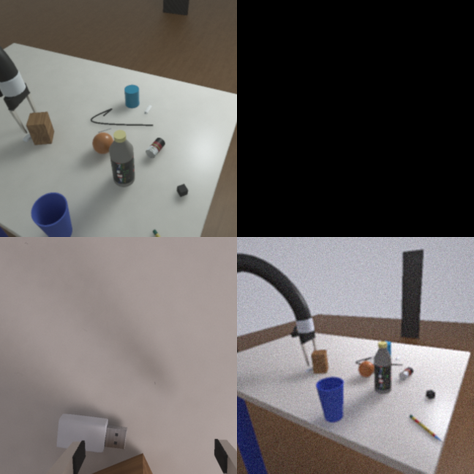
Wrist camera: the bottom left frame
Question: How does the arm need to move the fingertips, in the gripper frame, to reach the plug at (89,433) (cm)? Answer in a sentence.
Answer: Shift 3.4 cm to the left, 0.1 cm up and 1.5 cm forward.

